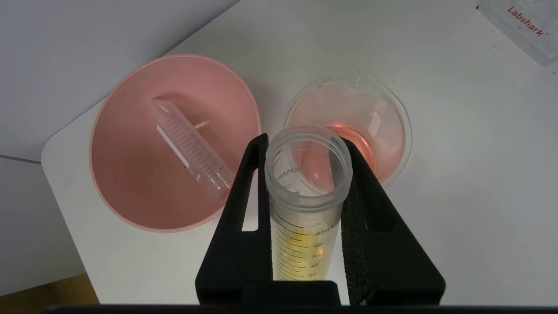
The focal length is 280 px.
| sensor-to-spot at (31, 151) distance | 33.2 cm |
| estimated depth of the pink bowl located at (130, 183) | 25.8 cm |
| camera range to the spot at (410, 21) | 29.7 cm |
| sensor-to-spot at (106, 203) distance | 22.3 cm |
